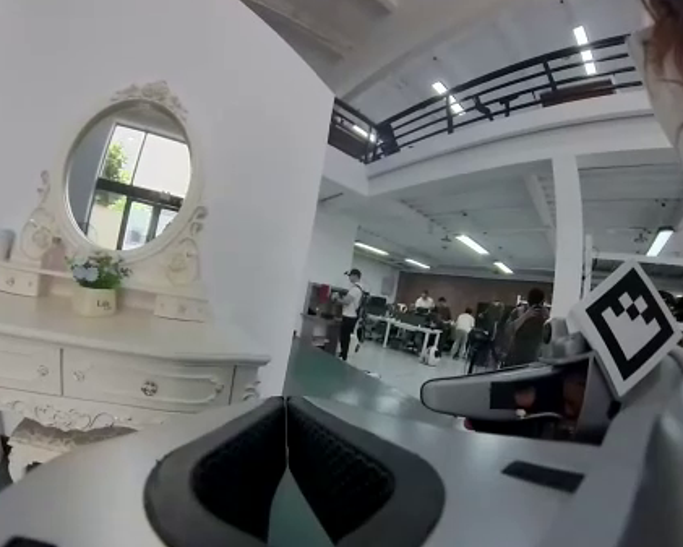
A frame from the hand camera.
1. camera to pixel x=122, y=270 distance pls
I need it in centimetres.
roughly 50.9 centimeters
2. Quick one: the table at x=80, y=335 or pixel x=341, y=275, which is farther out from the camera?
pixel x=341, y=275
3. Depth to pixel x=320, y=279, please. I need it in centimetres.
roughly 414.4 centimeters
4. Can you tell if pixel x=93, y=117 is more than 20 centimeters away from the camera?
yes
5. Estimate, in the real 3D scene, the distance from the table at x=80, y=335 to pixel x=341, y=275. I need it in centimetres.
roughly 415.2 centimeters
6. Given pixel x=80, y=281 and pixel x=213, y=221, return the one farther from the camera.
pixel x=213, y=221
